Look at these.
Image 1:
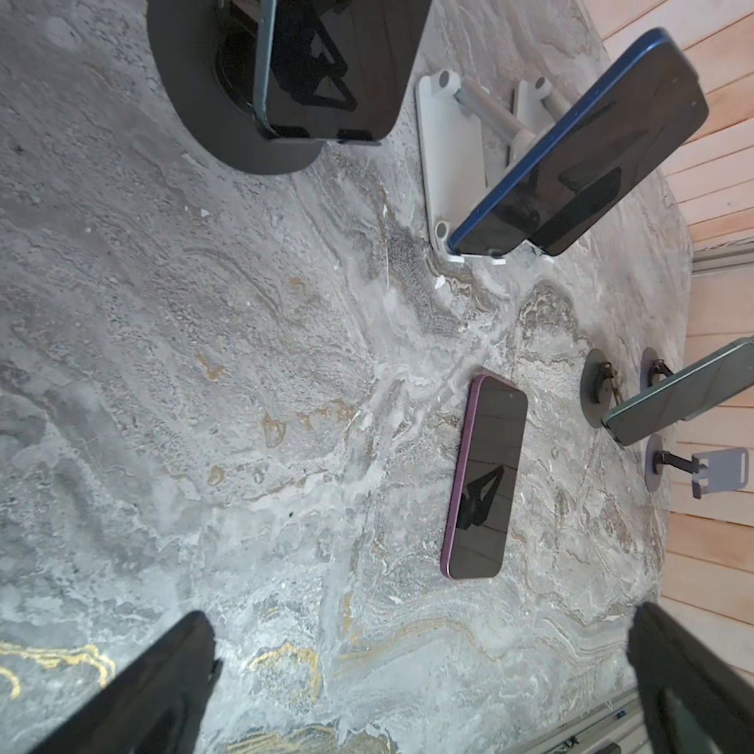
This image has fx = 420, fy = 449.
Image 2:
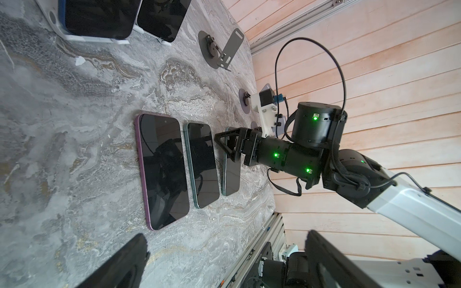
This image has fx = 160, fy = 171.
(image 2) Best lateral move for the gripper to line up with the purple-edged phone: left.
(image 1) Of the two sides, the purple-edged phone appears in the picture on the right.
